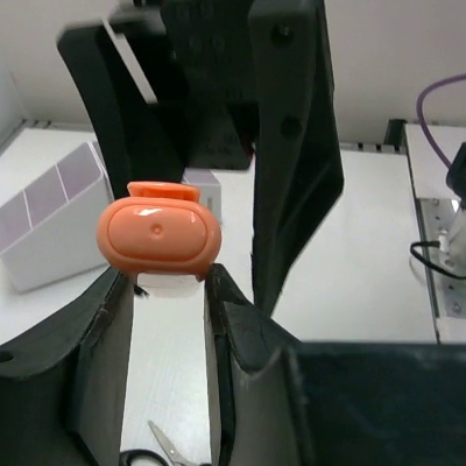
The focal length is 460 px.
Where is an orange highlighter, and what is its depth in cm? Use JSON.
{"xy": [156, 231], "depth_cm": 10.3}
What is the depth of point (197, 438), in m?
0.432
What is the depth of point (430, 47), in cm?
69.2
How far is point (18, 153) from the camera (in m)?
0.822
